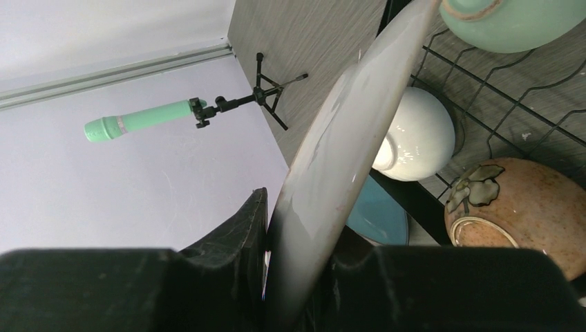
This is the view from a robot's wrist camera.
Relative to the gripper, the white bowl at (416, 151) is on the right.
On the horizontal axis of the image, the brown bowl at (515, 204) is positioned relative to the gripper on the right.
In this shot, the vertical image direction of the white bowl at (416, 151) with respect to the brown bowl at (515, 204) is up.
